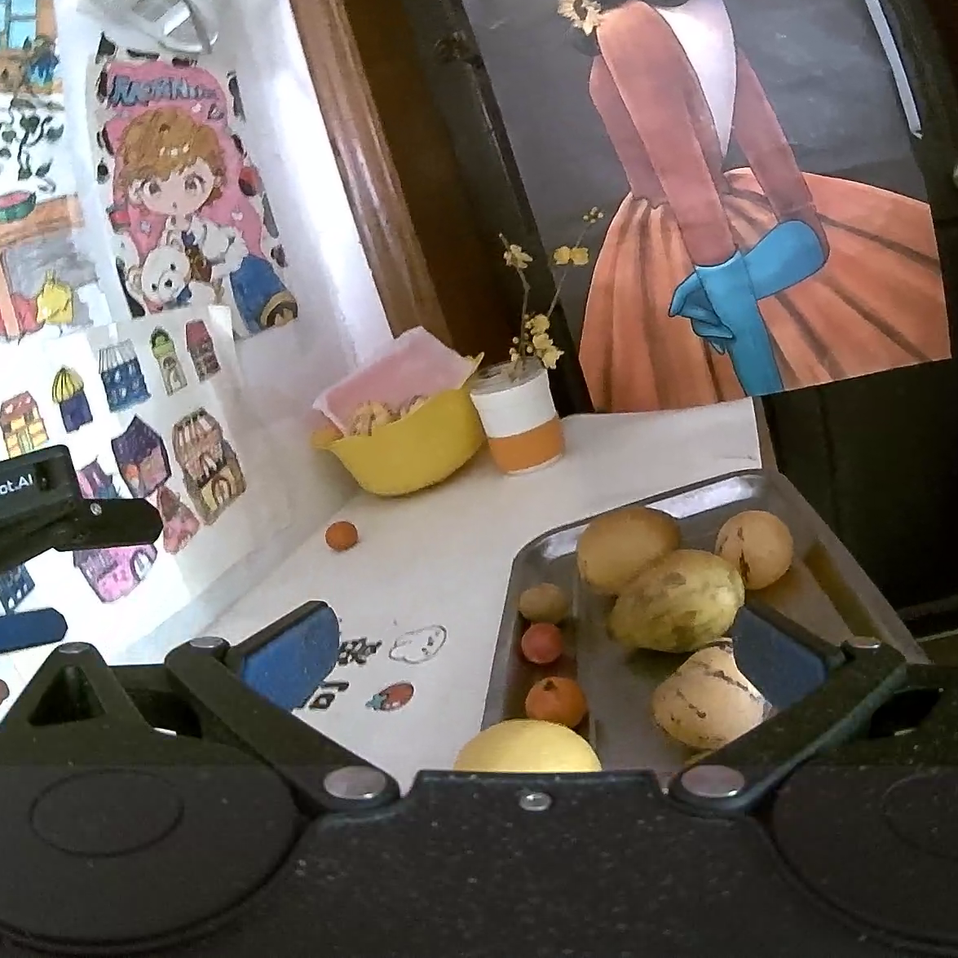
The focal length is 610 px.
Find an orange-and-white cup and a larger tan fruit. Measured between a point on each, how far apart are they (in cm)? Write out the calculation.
Orange-and-white cup: at (517, 408), depth: about 60.8 cm
Larger tan fruit: at (684, 602), depth: about 27.6 cm
Difference in the image plane: about 14.8 cm
Depth difference = 60.8 - 27.6 = 33.2 cm
Total distance = sqrt(difference in the image plane^2 + depth difference^2) = sqrt(14.8^2 + 33.2^2) = 36.3 cm
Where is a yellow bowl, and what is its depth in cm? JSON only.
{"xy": [421, 448], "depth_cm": 62.6}
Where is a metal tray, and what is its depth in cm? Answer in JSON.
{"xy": [824, 591], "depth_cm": 29.7}
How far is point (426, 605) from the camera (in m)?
0.44
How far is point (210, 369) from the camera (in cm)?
55.6
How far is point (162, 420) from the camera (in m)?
0.48
